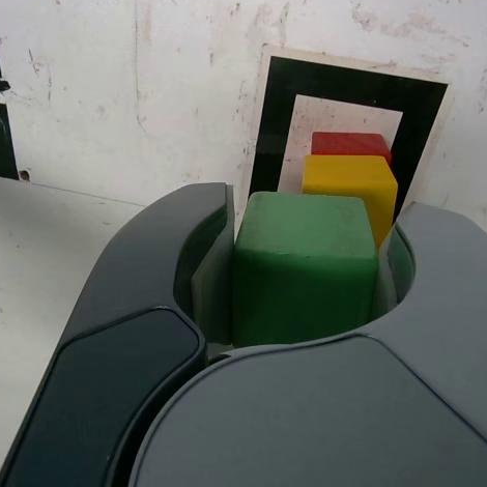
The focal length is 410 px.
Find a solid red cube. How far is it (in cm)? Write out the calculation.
Location: (349, 144)
Edge pixels: (312, 139), (390, 150)
Size in the image = √((390 - 312)² + (150 - 139)²) = 79 px
Actual size ≈ 4.2 cm
Depth = focal length · actual size / size in the image = 410 · 4.2 / 79 = 21.8 cm
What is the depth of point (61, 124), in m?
0.272
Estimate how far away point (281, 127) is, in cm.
24.6
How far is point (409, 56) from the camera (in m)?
0.213
